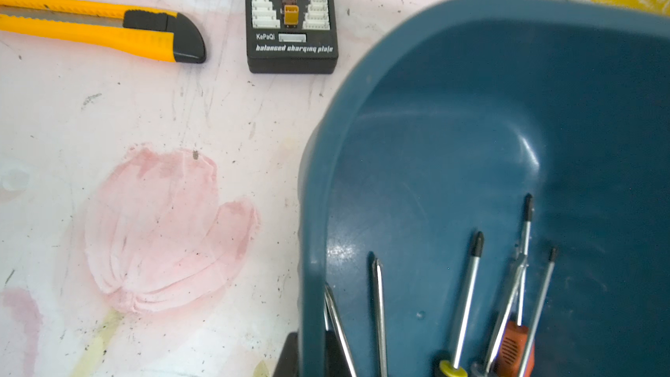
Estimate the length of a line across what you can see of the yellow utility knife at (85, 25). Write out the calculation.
Actual size: about 2.9 cm
Opposite edges: (83, 42), (90, 1)
Apparent size = sqrt((90 - 83)^2 + (42 - 1)^2) = 42 px
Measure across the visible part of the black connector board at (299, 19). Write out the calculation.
Actual size: about 6.7 cm
Opposite edges: (246, 22), (334, 18)
Apparent size = sqrt((334 - 246)^2 + (22 - 18)^2) = 88 px
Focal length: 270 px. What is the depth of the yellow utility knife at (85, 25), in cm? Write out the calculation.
Distance = focal length * actual size / apparent size = 270 * 2.9 / 42 = 18.6 cm
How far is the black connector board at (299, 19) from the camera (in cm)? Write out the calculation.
Distance = focal length * actual size / apparent size = 270 * 6.7 / 88 = 20.6 cm
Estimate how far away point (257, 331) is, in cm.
17.6
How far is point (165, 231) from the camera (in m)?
0.180
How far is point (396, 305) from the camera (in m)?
0.151
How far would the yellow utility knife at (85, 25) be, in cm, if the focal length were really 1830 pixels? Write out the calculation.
Distance = focal length * actual size / apparent size = 1830 * 2.9 / 42 = 126.4 cm
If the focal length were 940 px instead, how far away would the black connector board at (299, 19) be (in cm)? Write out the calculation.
Distance = focal length * actual size / apparent size = 940 * 6.7 / 88 = 71.6 cm
